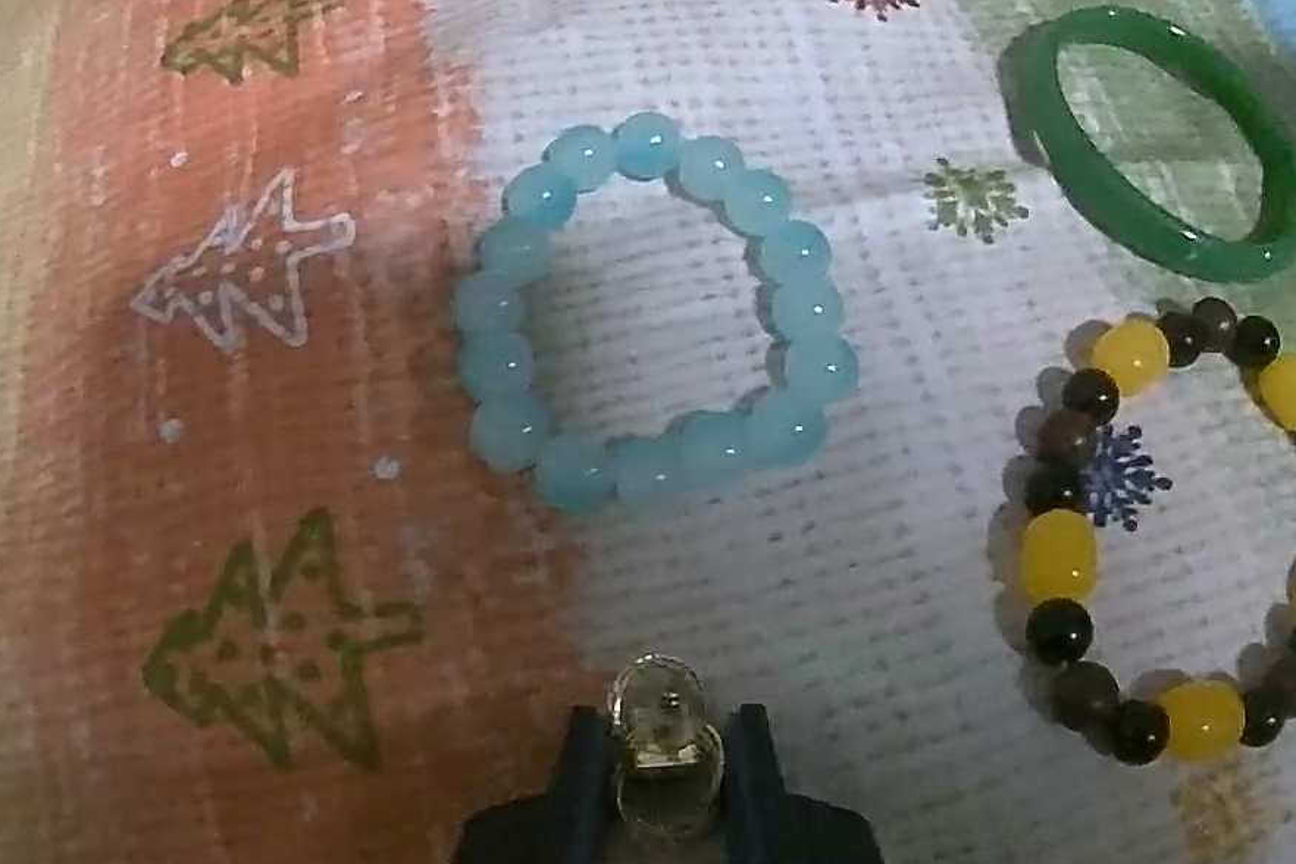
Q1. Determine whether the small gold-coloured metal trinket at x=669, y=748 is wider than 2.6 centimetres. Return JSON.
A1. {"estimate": false}

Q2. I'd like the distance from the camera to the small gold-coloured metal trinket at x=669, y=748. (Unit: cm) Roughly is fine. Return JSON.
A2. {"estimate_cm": 11}

